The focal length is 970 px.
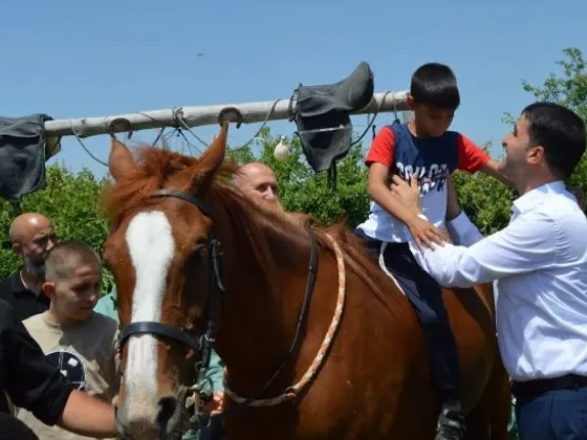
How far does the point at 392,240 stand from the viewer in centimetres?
475

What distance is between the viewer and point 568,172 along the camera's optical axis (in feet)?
13.0

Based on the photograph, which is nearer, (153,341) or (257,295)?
(153,341)

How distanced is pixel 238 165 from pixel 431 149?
127 cm

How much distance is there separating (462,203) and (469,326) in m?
7.63

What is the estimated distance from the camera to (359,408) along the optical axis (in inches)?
157

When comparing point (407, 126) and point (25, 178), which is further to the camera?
point (25, 178)

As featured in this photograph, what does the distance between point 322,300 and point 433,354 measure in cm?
66

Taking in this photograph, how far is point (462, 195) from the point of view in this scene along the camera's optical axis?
12.3 m

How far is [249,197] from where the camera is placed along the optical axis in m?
4.07

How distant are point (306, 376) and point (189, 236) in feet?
2.82

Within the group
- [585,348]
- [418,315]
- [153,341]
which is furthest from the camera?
[418,315]

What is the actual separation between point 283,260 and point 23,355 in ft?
3.91

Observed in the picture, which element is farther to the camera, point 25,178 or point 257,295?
point 25,178

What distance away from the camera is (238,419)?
157 inches

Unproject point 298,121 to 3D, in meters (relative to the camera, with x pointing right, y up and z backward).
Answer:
(0.04, 0.75, -7.39)

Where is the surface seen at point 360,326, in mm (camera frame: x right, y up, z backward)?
(281, -449, -4107)

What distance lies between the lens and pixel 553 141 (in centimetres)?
387

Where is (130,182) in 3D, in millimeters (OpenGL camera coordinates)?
(-601, 137, -3575)

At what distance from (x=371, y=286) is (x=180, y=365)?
130 cm

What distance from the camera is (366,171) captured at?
12.5 metres

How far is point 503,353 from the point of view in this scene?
3999mm

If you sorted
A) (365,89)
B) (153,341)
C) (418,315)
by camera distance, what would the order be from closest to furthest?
(153,341), (418,315), (365,89)
